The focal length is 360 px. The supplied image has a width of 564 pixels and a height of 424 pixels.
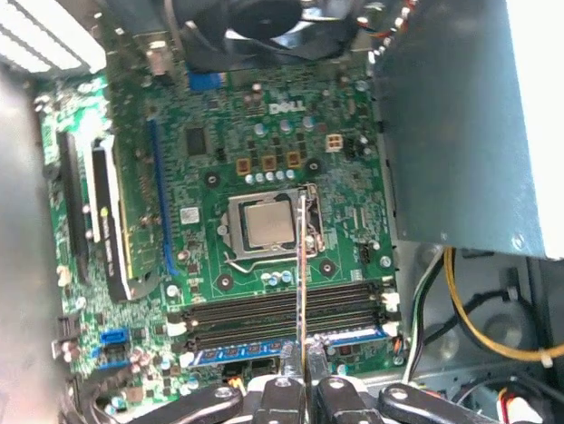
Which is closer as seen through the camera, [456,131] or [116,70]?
[456,131]

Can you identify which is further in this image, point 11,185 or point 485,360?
point 485,360

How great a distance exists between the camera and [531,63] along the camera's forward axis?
0.419 feet

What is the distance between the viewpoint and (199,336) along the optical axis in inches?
9.92

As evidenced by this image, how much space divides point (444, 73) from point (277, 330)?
0.19 meters

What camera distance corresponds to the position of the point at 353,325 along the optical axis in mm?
248

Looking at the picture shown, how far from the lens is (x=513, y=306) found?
27.9 centimetres

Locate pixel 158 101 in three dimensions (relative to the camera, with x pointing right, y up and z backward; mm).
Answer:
(-91, 82, -265)

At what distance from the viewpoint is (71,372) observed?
24.9 centimetres

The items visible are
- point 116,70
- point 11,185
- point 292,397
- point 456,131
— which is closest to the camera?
point 292,397

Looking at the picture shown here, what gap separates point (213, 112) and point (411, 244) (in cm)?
18.0

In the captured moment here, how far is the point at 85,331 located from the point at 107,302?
2.6 cm

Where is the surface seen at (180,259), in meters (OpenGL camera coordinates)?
(-0.071, -0.033, -0.250)

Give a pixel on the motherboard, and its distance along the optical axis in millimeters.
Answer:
(217, 149), 260 millimeters

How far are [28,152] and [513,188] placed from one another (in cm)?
29.2

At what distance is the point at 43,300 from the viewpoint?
0.24 metres

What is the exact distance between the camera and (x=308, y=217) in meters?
0.26

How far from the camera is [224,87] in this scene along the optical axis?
0.27m
